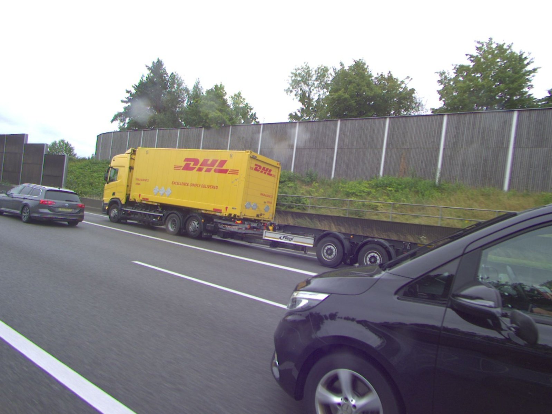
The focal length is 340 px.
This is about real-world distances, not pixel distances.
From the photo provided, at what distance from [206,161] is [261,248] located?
4477 mm

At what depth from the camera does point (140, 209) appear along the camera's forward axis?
18.1m

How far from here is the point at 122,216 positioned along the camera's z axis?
1836cm

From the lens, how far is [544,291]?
1.75 meters

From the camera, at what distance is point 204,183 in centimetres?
1546

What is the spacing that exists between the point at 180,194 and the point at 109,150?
1474 inches

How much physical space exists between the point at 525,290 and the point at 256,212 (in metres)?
12.0

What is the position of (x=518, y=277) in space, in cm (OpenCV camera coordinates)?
(172, 48, 232)

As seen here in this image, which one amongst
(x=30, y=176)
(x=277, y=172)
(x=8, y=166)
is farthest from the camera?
(x=8, y=166)

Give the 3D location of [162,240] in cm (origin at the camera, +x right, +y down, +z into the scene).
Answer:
(-442, 128, 1349)

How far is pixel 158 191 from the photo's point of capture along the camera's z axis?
56.0 ft

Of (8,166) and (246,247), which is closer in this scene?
(246,247)

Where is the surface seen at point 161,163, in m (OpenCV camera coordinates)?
(-5.58, -2.05, 17.08)

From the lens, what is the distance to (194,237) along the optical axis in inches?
632

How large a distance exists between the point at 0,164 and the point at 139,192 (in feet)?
110

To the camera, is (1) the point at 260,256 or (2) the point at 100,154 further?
(2) the point at 100,154

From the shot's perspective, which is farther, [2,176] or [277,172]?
[2,176]

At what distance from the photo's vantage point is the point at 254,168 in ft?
45.9

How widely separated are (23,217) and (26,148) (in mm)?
29554

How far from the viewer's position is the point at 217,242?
16.0 metres

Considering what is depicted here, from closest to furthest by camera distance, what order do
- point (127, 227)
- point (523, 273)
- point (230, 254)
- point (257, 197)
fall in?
point (523, 273), point (230, 254), point (257, 197), point (127, 227)

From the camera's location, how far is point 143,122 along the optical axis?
4341cm

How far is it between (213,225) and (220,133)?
21892mm
